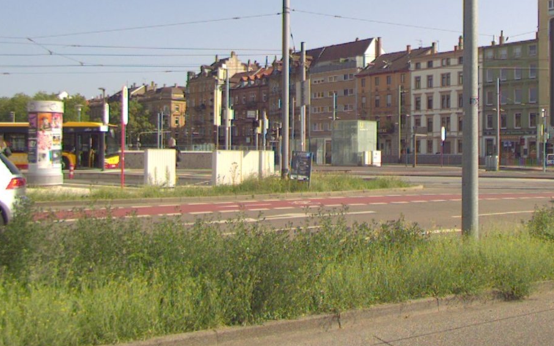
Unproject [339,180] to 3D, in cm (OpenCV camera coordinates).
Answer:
(199, 21, 1908)

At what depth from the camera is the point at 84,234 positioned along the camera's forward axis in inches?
243

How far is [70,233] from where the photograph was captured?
5.90m

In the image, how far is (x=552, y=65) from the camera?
28.0ft

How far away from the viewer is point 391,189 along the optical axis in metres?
18.7

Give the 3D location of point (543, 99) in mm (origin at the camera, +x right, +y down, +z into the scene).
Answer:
(3995, -1047, 8621)

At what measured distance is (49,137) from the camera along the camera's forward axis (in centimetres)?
2114

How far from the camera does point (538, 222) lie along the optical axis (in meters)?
9.60

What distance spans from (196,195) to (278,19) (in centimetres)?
826

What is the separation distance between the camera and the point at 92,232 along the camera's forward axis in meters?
6.24

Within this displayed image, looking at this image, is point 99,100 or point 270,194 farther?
point 99,100

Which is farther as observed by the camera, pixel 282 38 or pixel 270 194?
pixel 282 38

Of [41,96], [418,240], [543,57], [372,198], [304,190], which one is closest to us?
[418,240]

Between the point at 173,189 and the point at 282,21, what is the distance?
829 cm

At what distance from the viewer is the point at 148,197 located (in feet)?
53.4

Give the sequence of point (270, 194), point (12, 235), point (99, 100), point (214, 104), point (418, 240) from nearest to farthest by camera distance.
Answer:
point (12, 235) < point (418, 240) < point (270, 194) < point (214, 104) < point (99, 100)

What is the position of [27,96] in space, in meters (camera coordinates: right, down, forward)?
(-8.18, -2.48, 20.89)

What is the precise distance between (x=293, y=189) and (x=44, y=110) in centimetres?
915

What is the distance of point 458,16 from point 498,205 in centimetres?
851

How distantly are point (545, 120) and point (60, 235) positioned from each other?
6.80 meters

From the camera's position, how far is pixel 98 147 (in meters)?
37.7

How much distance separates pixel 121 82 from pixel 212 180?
6109mm

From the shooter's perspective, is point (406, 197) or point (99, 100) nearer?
point (406, 197)
